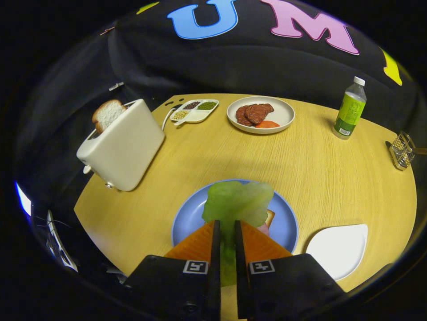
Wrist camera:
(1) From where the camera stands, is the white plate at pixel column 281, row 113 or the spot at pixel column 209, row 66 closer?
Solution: white plate at pixel column 281, row 113
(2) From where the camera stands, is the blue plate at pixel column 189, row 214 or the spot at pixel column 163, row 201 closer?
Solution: blue plate at pixel column 189, row 214
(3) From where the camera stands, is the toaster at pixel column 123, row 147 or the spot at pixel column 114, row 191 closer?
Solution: toaster at pixel column 123, row 147
